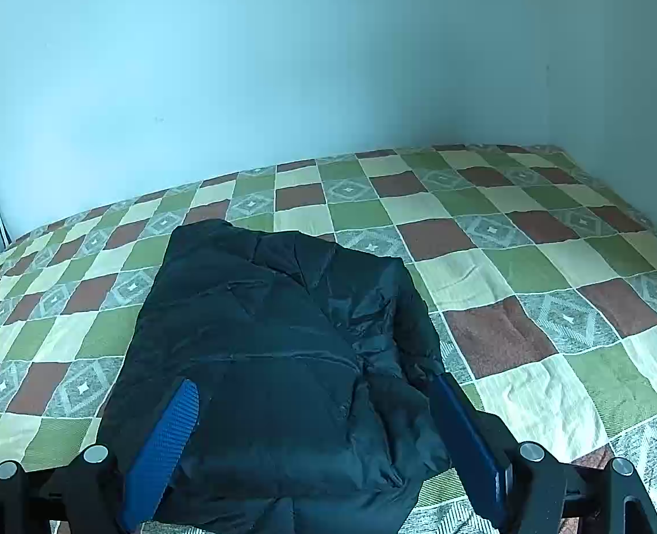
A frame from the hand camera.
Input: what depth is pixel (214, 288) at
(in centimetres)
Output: 32.7 centimetres
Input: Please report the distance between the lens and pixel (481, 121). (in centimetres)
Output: 83.9 centimetres
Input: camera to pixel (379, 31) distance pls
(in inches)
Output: 28.3 inches
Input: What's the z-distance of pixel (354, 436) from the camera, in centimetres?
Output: 19.0 centimetres
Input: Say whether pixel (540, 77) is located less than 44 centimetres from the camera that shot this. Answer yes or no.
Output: no
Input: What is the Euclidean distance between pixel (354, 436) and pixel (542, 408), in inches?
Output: 7.2 inches
